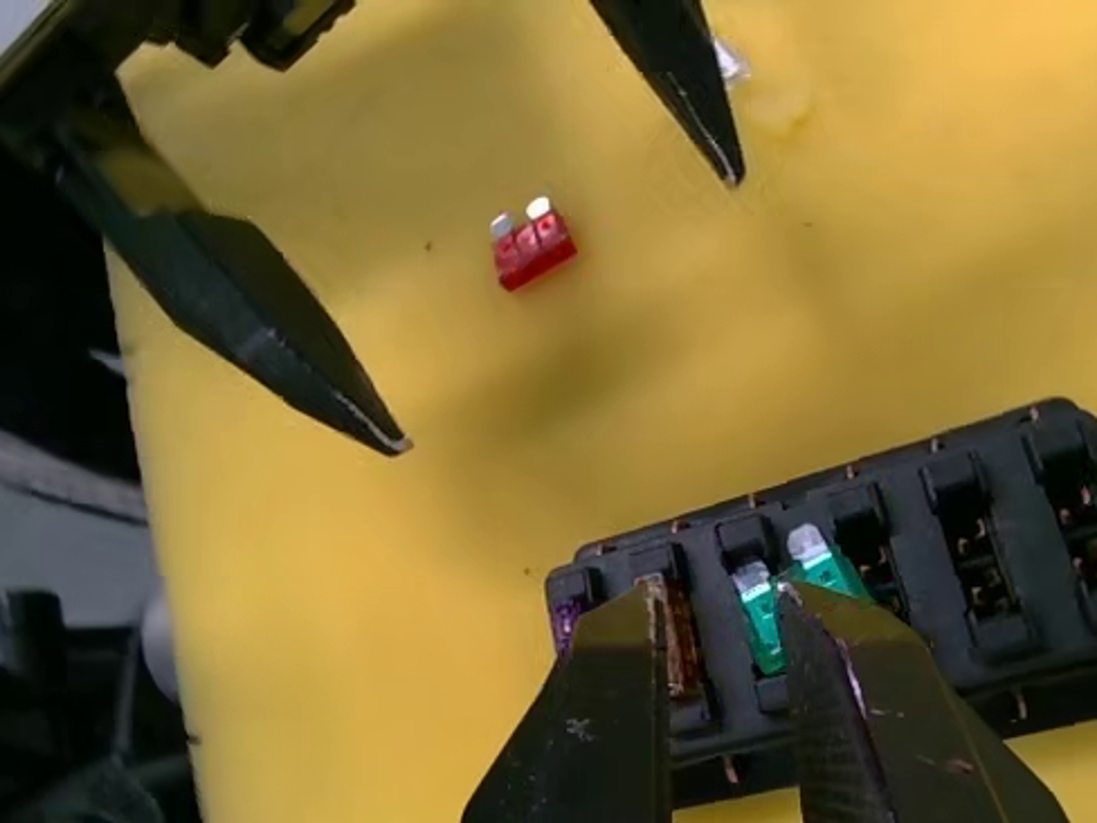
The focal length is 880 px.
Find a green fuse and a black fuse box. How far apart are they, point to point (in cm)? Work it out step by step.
Green fuse: pixel (756, 583), depth ≈ 13.6 cm
Black fuse box: pixel (999, 534), depth ≈ 12.3 cm
Difference across the image ≈ 3.3 cm
Depth difference = 13.6 - 12.3 = 1.3 cm
Distance = √(difference across the image² + depth difference²) = √(3.3² + 1.3²) = 3.5 cm
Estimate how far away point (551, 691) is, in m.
0.08
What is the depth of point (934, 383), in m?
0.15
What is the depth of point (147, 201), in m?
0.14
